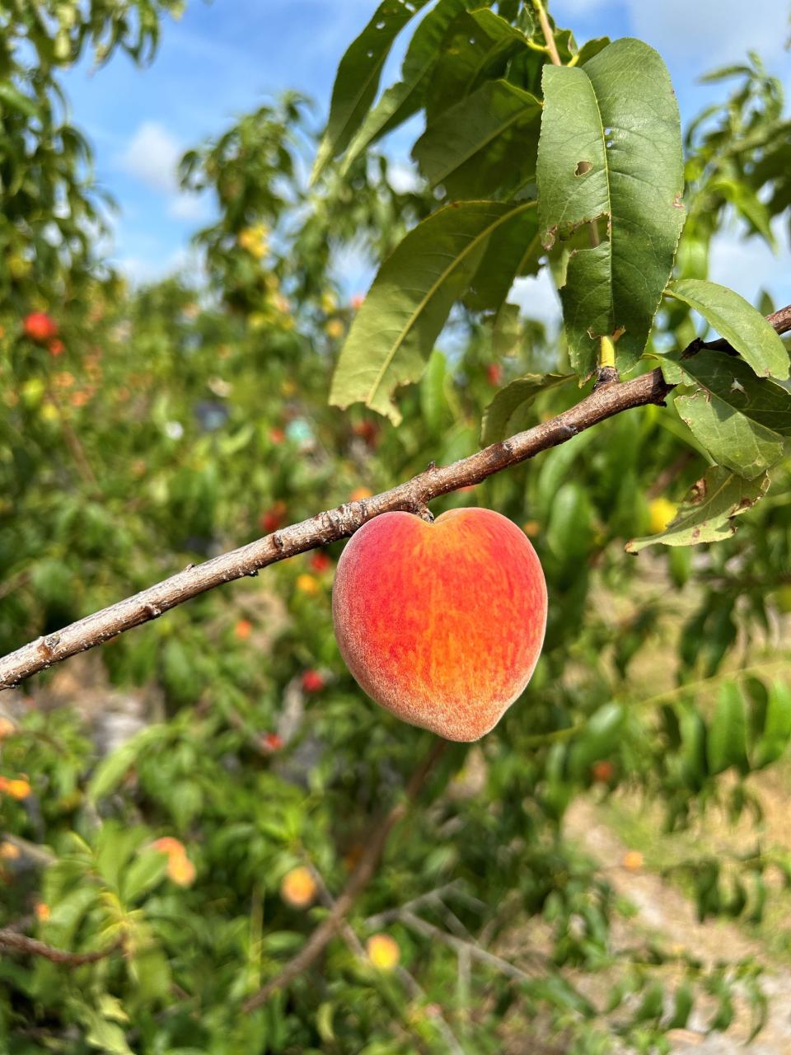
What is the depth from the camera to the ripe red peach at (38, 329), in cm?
175.0
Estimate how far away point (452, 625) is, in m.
0.202
